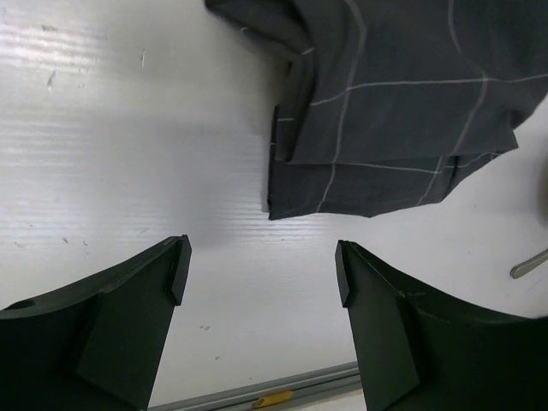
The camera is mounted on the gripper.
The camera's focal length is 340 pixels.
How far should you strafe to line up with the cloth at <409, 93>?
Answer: right: 3.6 inches
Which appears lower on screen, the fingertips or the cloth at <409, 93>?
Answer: the fingertips
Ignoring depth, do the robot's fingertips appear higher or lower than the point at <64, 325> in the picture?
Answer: higher
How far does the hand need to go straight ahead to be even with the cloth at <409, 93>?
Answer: 4.3 inches
